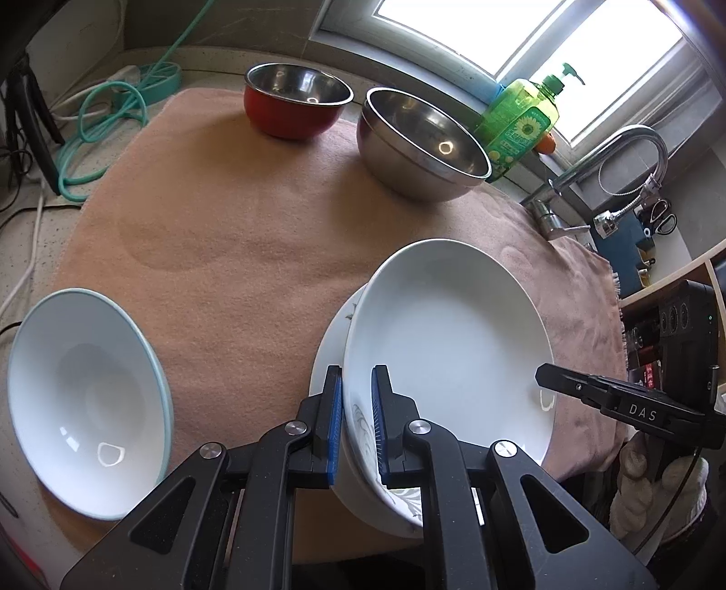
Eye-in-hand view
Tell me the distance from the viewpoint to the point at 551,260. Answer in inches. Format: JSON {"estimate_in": 14.5}
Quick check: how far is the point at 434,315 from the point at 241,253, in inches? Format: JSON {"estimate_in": 5.5}
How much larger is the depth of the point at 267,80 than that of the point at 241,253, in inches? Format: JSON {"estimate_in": 1.1}
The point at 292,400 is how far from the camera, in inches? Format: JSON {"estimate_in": 6.4}
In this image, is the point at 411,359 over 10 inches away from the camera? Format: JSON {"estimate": false}
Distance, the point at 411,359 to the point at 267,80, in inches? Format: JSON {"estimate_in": 11.8}
